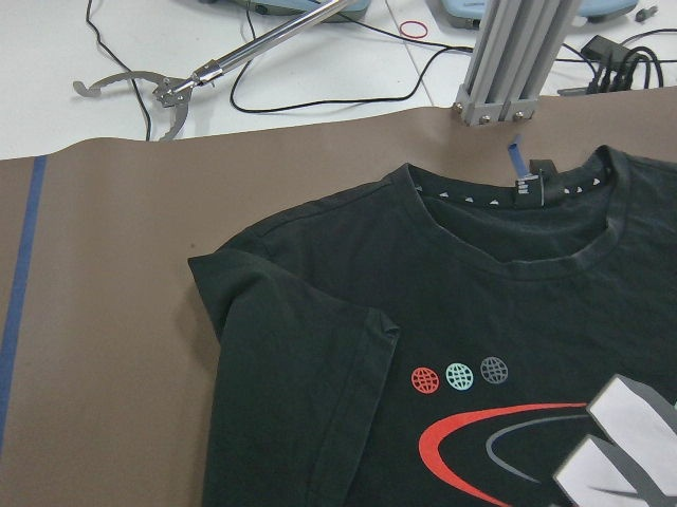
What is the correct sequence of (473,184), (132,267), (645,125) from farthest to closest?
(645,125)
(473,184)
(132,267)

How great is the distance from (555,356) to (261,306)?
0.656 ft

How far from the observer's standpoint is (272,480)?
27.6cm

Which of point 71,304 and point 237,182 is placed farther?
point 237,182

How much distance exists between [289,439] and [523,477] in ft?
0.45

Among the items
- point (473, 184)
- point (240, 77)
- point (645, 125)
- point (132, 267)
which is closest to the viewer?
point (132, 267)

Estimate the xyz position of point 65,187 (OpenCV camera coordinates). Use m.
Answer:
(-0.220, -0.055, 0.394)

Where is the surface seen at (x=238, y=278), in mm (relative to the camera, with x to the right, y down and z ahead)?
(-71, 15, 348)

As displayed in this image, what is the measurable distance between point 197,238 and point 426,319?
0.595 ft

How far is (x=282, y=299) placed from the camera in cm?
33.9

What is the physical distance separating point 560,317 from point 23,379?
35.5cm

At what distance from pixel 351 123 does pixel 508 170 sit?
0.14 m

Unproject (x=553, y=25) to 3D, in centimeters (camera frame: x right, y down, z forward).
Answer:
(16.4, -17.6, 37.5)

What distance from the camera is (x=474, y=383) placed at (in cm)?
31.5

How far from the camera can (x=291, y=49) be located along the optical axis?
0.68 meters

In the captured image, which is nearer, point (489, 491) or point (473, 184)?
point (489, 491)

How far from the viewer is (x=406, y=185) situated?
38.7 centimetres

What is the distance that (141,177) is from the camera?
40.2 centimetres

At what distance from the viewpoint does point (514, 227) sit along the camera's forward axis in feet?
1.23

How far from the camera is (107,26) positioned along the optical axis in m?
0.69

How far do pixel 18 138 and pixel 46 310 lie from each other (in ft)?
1.10

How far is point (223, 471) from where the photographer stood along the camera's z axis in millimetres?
277
